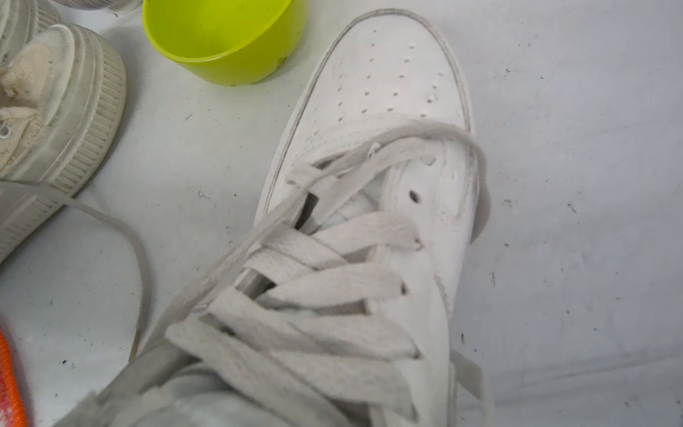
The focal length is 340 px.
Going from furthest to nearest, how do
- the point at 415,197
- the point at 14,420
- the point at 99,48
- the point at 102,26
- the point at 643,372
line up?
the point at 102,26, the point at 99,48, the point at 14,420, the point at 643,372, the point at 415,197

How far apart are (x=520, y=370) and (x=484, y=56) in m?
0.165

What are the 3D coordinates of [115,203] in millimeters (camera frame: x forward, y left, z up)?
(237, 172, 7)

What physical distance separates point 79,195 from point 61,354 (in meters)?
0.112

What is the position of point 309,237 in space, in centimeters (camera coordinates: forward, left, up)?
(9.0, 0.9, -0.6)

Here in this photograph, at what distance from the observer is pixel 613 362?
163 mm

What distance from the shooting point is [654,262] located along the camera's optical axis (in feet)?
0.565

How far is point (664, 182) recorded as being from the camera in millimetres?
181

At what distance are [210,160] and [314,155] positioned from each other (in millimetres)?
139

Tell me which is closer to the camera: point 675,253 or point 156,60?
point 675,253

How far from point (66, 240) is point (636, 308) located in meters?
0.350

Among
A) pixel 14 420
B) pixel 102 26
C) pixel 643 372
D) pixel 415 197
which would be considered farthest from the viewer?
pixel 102 26

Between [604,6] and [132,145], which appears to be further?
[132,145]

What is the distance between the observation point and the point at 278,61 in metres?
0.222

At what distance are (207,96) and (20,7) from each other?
0.637 feet

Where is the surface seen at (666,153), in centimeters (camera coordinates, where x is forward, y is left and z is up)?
(18.5, -15.7, 2.7)

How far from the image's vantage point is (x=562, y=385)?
0.535 feet

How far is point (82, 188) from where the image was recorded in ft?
0.809

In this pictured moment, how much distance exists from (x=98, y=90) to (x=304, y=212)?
227mm

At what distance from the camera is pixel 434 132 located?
12.0 centimetres

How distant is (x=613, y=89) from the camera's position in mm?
199

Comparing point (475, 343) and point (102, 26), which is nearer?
point (475, 343)

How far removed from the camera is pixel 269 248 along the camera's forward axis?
0.089 metres
